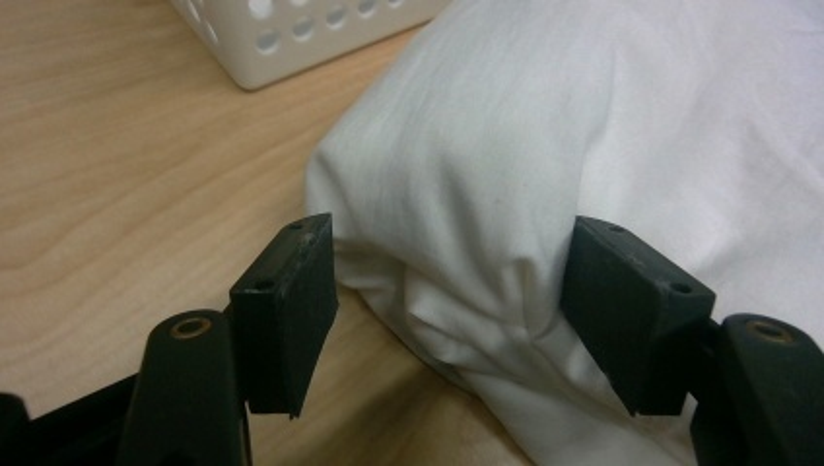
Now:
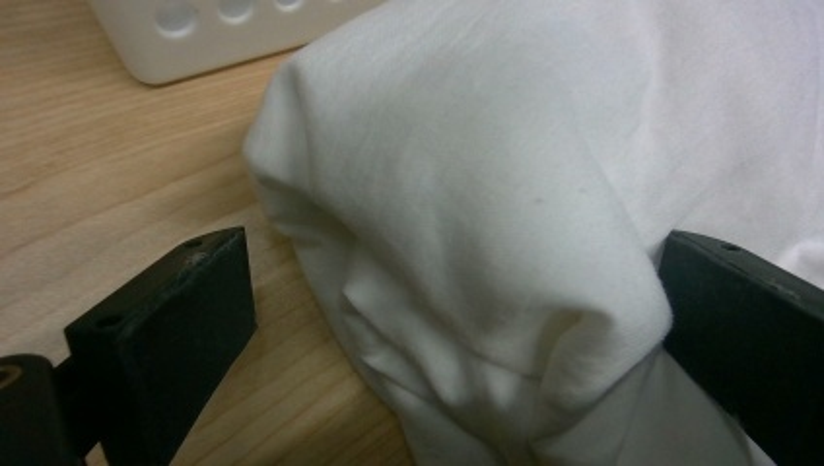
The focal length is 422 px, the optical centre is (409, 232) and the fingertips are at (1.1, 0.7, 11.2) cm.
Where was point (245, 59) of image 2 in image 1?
[313, 64]
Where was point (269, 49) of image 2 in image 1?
[326, 58]
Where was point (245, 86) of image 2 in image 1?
[312, 85]
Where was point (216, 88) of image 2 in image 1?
[294, 88]
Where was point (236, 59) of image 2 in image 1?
[306, 65]
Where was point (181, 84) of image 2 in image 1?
[270, 87]
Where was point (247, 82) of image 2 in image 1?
[315, 82]
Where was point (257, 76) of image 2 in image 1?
[319, 78]
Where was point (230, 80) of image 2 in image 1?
[301, 82]
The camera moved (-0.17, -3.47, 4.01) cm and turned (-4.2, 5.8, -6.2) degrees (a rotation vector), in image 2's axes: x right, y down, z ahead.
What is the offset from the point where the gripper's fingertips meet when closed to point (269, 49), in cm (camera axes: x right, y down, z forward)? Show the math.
Same point in image 1: (326, 58)
Lens distortion: small
Without the rotation = (326, 58) rotated by (4.2, -5.8, 6.2) degrees = (299, 5)
Disparity in y = 5 - 49 = -44 px
Pixels from centre = 5 - 232 = -227 px
Depth = (focal length * move down - pixels from centre * move ahead) / disparity = (422 * (-3.47) - (-227) * 4.01) / (-44) = (-1464.34 - (-910.27)) / (-44) = -554.07 / (-44) = 12.6 cm
Right of the camera = (x - centre x) * depth / focal length = (269 - 409) * 12.6 / 422 = -4.2 cm
Down from the camera = (y - centre y) * depth / focal length = (49 - 232) * 12.6 / 422 = -5.5 cm
Offset = (right, down, depth) - fingertips = (-4.2, -5.5, 12.6) - (1.1, 0.7, 11.2) = (-5.3, -6.2, 1.4) cm
Between the fingers? no
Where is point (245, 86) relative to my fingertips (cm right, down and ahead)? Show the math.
Same point in image 1: (312, 85)
Lens distortion: small
Without the rotation = (312, 85) rotated by (4.2, -5.8, 6.2) degrees = (282, 32)
Disparity in y = 32 - 86 = -54 px
Pixels from centre = 32 - 232 = -200 px
Depth = (focal length * move down - pixels from centre * move ahead) / disparity = (422 * (-3.47) - (-200) * 4.01) / (-54) = (-1464.34 - (-802)) / (-54) = -662.34 / (-54) = 12.3 cm
Right of the camera = (x - centre x) * depth / focal length = (245 - 409) * 12.3 / 422 = -4.8 cm
Down from the camera = (y - centre y) * depth / focal length = (86 - 232) * 12.3 / 422 = -4.3 cm
Offset = (right, down, depth) - fingertips = (-4.8, -4.3, 12.3) - (1.1, 0.7, 11.2) = (-5.9, -5.0, 1.1) cm
Between the fingers? no
